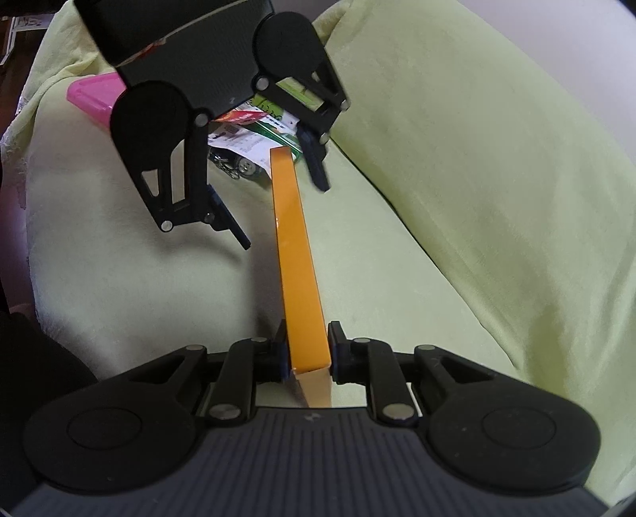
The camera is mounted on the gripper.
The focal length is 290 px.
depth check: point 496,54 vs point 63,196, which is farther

point 496,54

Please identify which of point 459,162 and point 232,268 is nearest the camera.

point 232,268

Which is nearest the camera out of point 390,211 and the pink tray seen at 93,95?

the pink tray seen at 93,95

